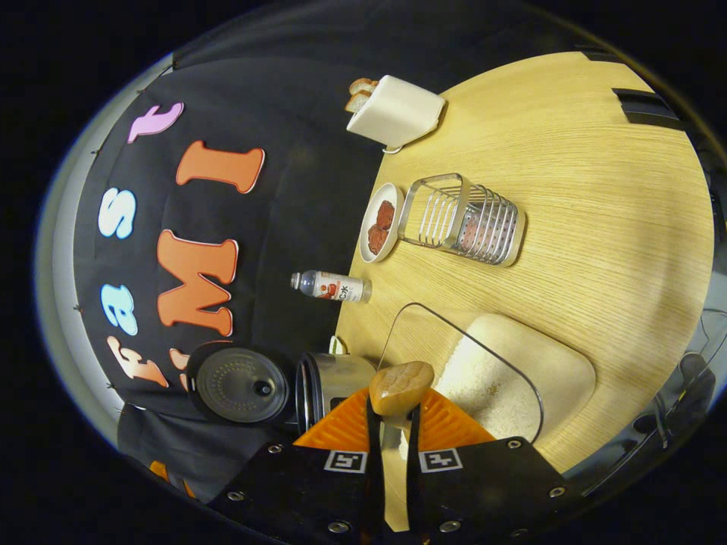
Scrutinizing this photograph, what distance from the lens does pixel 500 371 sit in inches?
6.57

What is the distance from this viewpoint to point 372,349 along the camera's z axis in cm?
51.8

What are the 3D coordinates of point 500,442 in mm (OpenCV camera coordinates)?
(51, 75, 59)

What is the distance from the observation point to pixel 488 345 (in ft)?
0.616

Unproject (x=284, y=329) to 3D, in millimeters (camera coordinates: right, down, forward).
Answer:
(-289, 229, 814)

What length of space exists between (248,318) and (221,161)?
1.963ft

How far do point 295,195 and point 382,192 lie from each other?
29.6 centimetres

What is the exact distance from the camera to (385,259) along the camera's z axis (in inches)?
21.19

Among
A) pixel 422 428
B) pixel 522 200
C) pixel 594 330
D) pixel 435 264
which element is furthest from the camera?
pixel 435 264

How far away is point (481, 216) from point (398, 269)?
0.295 metres

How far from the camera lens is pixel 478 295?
25.5cm

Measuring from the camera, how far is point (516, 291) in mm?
204

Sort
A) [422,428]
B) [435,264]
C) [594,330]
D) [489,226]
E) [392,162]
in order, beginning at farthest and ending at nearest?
[392,162]
[435,264]
[489,226]
[594,330]
[422,428]

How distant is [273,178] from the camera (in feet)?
2.165

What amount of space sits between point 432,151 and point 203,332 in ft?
3.088

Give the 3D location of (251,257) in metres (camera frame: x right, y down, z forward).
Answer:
(-0.360, -0.055, 0.714)

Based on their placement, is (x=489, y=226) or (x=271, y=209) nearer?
(x=489, y=226)

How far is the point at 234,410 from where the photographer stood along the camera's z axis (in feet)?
1.260

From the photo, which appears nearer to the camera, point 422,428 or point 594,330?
point 422,428

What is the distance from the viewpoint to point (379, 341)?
49.2 centimetres

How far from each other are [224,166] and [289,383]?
0.718 metres

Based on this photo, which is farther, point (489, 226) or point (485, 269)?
point (485, 269)

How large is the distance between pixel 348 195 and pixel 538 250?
65.7 centimetres
